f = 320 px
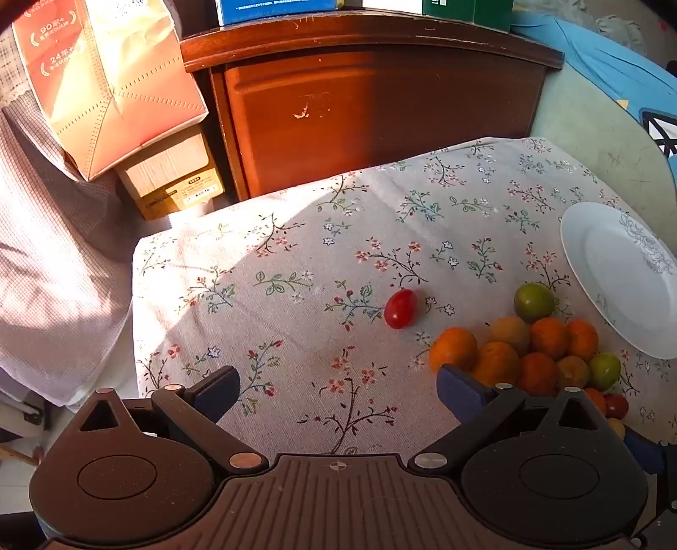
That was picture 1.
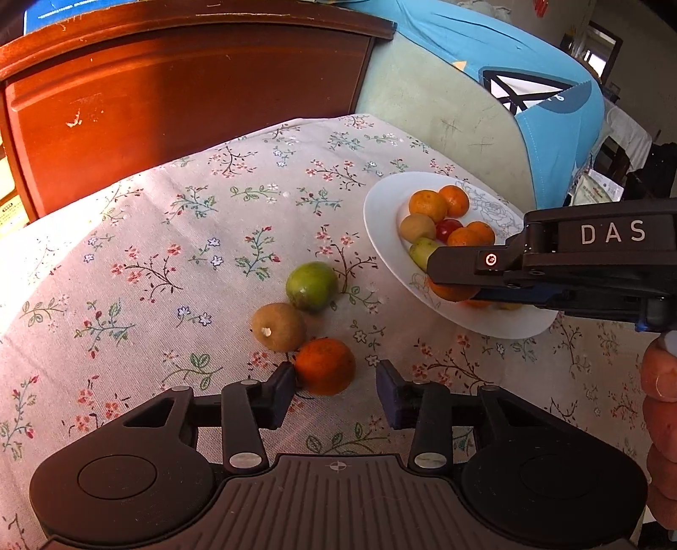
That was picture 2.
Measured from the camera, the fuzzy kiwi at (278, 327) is 16.1cm away.
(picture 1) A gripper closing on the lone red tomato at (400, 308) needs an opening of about 2.0cm.
